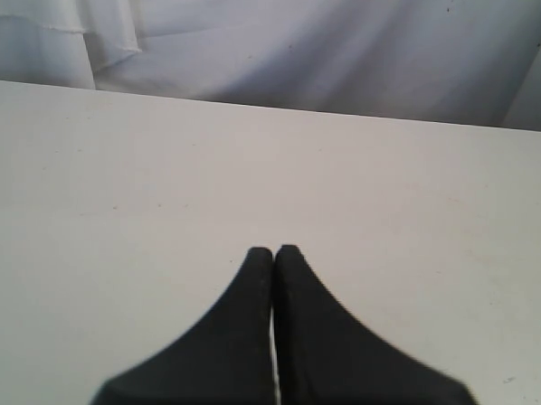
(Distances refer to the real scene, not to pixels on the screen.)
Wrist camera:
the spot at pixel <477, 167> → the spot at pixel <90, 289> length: 48.3 centimetres
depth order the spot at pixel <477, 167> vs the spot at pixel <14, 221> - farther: The spot at pixel <477, 167>
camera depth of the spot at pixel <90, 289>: 36.0 centimetres
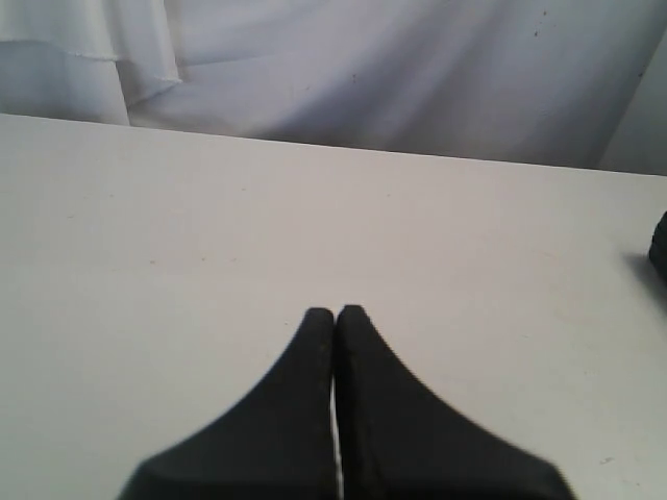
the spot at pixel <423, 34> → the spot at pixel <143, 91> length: 46.1 centimetres
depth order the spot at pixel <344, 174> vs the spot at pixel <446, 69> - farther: The spot at pixel <446, 69>
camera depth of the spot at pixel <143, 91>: 84.5 centimetres
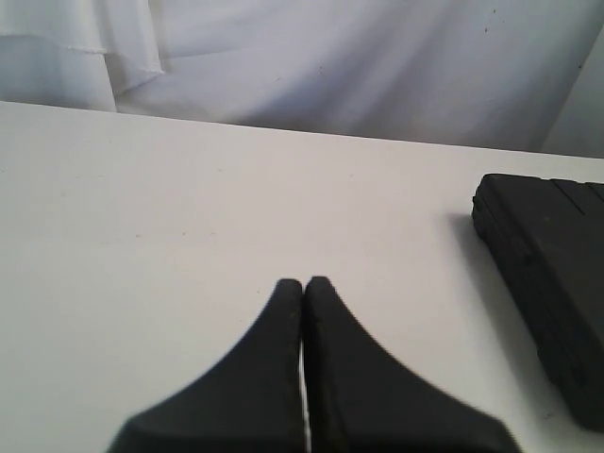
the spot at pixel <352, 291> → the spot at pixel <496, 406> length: 13.8 centimetres
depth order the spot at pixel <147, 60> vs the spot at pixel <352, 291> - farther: The spot at pixel <147, 60>
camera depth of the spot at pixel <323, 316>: 9.4 centimetres
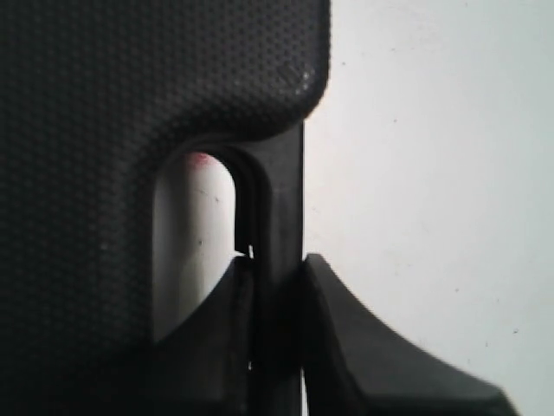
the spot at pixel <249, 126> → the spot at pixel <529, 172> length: 21.4 centimetres
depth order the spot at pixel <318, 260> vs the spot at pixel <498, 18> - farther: The spot at pixel <498, 18>
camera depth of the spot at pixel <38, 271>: 7.2 centimetres
